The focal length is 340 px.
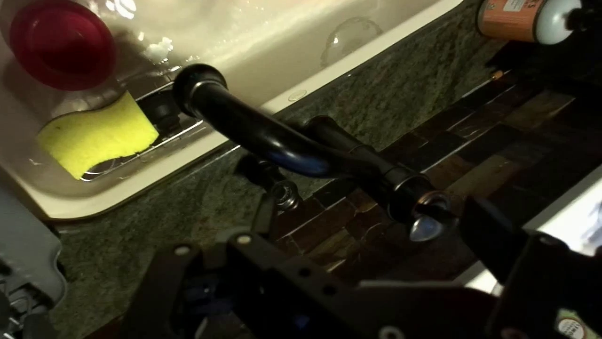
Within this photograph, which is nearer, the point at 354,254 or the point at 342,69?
the point at 354,254

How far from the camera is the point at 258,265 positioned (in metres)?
0.099

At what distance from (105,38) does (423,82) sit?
491 millimetres

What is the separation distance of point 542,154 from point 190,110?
0.449 m

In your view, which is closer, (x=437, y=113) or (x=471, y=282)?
(x=471, y=282)

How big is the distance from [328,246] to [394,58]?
0.290m

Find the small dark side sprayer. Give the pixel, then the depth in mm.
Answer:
[283,192], 368 mm

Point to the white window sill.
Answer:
(572, 216)

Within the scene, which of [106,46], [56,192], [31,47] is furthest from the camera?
[106,46]

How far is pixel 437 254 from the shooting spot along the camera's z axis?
395 mm

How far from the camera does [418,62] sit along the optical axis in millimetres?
530

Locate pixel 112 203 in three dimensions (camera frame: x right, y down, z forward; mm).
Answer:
(-244, 41, 440)

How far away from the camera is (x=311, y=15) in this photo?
64.3cm

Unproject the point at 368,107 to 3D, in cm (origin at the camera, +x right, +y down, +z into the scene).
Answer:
(9.8, -9.6, 52.5)

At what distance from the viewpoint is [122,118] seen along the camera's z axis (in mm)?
429

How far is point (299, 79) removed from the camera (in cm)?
51.8

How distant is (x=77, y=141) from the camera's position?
0.416 m

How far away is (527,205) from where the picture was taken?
39.8 centimetres

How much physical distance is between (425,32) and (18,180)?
22.34 inches
